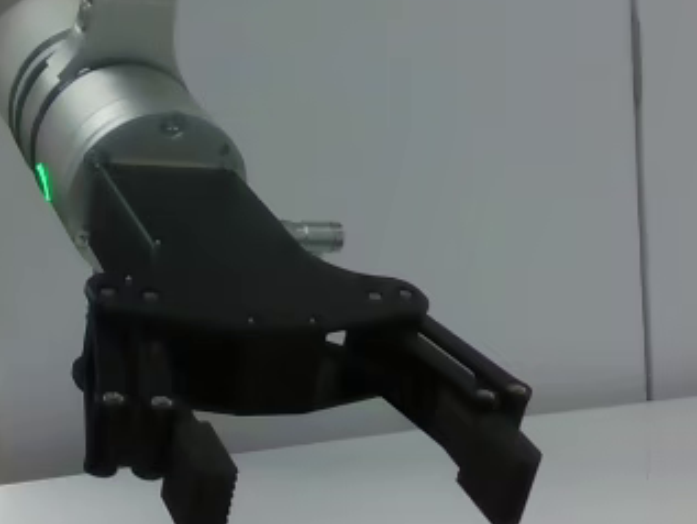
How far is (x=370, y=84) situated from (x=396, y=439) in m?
0.209

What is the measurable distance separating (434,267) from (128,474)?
8.97 inches

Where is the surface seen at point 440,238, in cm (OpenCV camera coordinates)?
(5.6, -1.4, 82.4)

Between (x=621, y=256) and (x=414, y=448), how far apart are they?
0.634 feet

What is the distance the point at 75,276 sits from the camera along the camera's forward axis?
77.9 cm

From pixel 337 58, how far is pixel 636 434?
27.2 cm

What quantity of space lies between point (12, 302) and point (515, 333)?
1.022ft

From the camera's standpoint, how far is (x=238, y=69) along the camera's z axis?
0.778m

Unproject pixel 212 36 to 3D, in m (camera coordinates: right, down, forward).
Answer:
(-0.079, -0.132, 0.771)

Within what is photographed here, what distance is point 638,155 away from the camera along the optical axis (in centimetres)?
83.4

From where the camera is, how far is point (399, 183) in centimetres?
81.1

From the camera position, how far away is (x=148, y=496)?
70.5 cm

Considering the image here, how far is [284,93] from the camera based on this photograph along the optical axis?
2.577 feet

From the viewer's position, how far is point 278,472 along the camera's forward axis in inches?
28.76

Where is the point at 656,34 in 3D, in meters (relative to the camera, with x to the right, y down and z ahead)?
(0.183, -0.137, 0.818)

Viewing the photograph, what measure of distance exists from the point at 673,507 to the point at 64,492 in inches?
12.50

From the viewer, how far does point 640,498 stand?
0.655 meters

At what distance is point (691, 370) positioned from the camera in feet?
2.861
